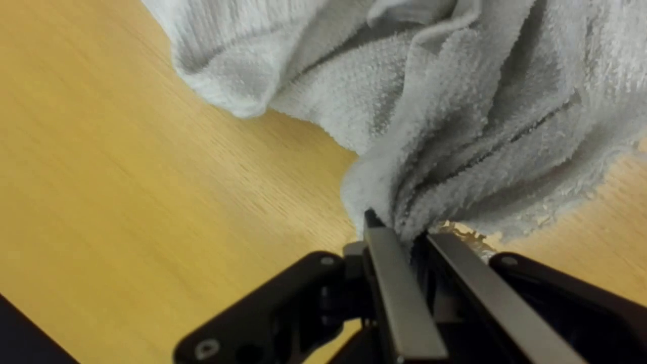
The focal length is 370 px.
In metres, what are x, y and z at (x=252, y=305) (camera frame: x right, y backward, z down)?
(-0.019, -0.097, 0.032)

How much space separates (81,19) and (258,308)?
333mm

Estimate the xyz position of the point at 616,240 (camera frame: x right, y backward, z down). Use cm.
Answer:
(18.5, -23.6, 3.6)

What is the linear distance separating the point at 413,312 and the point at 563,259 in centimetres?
21.6

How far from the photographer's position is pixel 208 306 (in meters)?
0.389

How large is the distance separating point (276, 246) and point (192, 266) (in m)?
0.104

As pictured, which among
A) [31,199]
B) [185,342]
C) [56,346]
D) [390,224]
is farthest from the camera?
[56,346]

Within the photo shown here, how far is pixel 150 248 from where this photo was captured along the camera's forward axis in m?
0.382

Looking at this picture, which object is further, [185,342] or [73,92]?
[73,92]

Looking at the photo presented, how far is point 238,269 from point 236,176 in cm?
9.7

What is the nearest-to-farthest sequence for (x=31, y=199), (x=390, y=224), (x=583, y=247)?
1. (x=390, y=224)
2. (x=583, y=247)
3. (x=31, y=199)

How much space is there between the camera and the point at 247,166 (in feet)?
1.022

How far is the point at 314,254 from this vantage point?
121 mm

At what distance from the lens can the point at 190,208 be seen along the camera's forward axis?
348 millimetres

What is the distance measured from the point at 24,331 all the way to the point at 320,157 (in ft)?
1.473

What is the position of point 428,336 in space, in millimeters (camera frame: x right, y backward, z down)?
(22, -77, 32)

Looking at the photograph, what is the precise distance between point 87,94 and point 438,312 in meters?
0.357

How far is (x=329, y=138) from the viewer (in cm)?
28.1

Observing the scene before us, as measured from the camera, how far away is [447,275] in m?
0.115

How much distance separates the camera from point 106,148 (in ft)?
1.165

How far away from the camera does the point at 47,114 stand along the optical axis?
1.182ft

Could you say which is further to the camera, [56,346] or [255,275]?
[56,346]

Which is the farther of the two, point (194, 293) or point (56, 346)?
point (56, 346)
